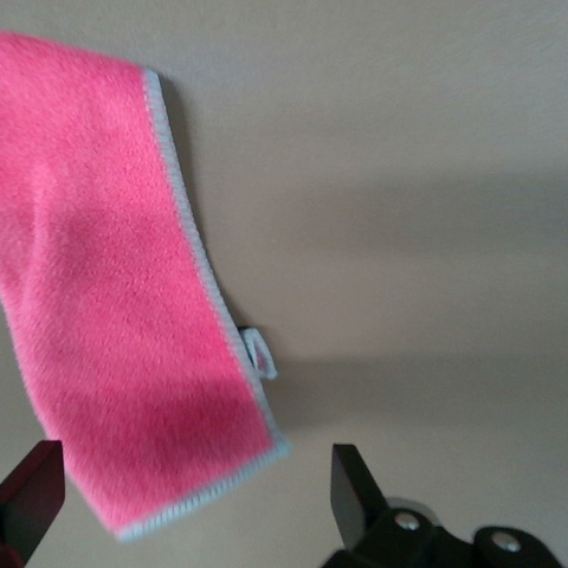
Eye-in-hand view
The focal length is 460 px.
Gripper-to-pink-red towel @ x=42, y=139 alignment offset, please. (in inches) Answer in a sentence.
For a straight-on approach to the pink-red towel @ x=42, y=139, shift the end effector 2.5 inches to the left and 4.5 inches up.
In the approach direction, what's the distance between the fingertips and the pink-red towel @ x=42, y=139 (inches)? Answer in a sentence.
The pink-red towel @ x=42, y=139 lies ahead of the gripper tips, along the gripper axis, by 1.2 inches.
